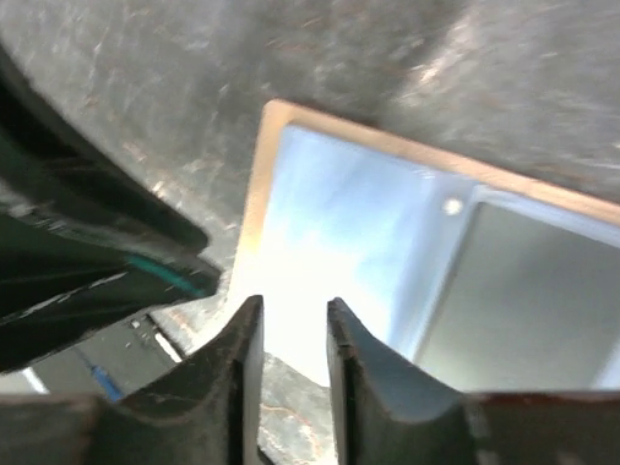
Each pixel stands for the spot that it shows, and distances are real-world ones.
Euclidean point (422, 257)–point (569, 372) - 6 cm.
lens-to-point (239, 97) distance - 20 cm.
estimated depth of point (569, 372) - 15 cm.
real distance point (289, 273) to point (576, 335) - 11 cm.
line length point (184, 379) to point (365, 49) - 13 cm.
